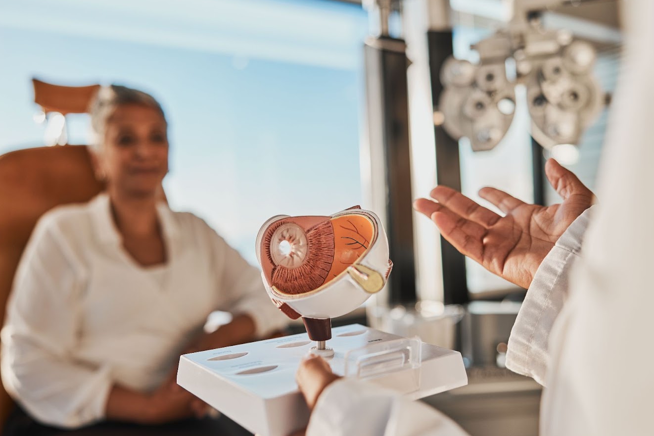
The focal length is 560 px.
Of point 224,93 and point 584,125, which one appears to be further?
point 224,93

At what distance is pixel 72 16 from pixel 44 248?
27.0 inches

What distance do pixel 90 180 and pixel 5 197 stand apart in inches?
6.5

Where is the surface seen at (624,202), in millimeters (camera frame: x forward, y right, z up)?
(248, 129, 7)

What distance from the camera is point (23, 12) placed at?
132 centimetres

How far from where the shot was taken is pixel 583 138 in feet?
5.92

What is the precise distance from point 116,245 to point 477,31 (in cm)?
137

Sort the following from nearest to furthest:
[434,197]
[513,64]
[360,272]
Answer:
[360,272] → [434,197] → [513,64]

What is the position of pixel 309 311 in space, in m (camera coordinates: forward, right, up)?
(0.40, -0.01, -0.07)

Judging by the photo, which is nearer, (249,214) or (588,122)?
(588,122)

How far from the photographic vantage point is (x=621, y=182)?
248mm

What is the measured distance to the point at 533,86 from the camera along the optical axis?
1.11m

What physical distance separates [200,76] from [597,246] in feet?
4.66

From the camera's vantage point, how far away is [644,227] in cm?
24

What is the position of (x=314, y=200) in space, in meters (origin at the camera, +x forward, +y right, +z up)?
(0.95, -0.02, 0.03)

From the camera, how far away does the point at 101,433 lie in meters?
0.91

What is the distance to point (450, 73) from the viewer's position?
1190 mm

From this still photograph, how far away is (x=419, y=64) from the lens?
4.71 ft

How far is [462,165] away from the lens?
1449 mm

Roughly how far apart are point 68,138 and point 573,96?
1064 millimetres

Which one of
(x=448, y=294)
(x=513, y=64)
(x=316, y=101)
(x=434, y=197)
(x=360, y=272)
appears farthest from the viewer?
(x=316, y=101)

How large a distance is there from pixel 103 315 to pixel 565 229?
761 mm

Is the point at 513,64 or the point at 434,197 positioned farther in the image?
the point at 513,64
